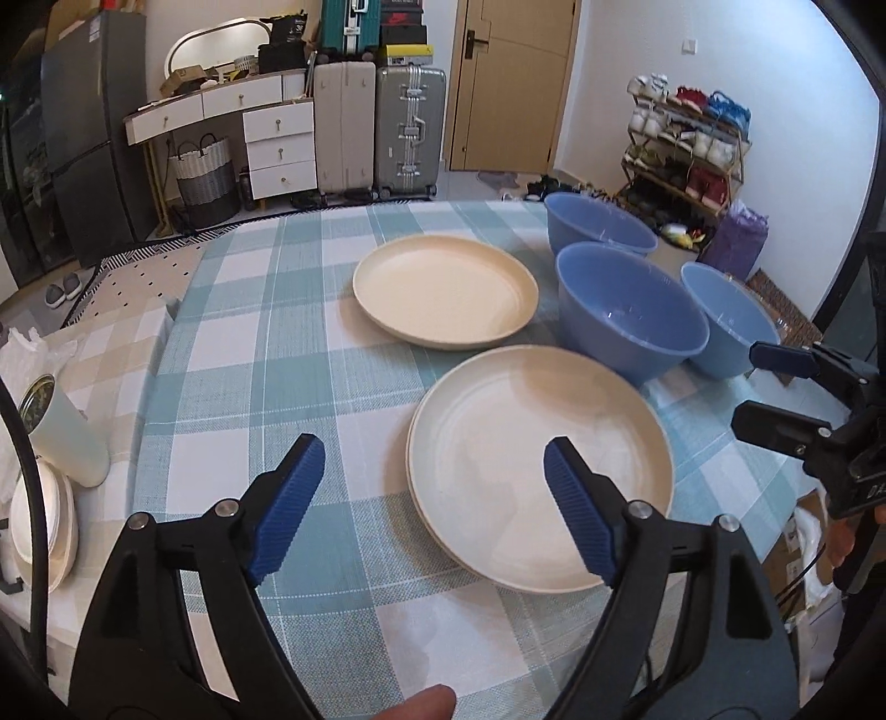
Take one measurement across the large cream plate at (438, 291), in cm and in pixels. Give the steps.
Actual size ≈ 23.7 cm
Opposite edges: (353, 282), (537, 303)
Size in the image = √((537 − 353)² + (303 − 282)²) = 185 px
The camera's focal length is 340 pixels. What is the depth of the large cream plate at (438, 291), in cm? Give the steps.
Distance = focal length × actual size ÷ size in the image = 340 × 23.7 ÷ 185 = 43.6 cm
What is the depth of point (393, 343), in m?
0.386
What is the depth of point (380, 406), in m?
0.323
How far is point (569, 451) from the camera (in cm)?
10.1
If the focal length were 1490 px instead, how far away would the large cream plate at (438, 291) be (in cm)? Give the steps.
Distance = focal length × actual size ÷ size in the image = 1490 × 23.7 ÷ 185 = 190.9 cm
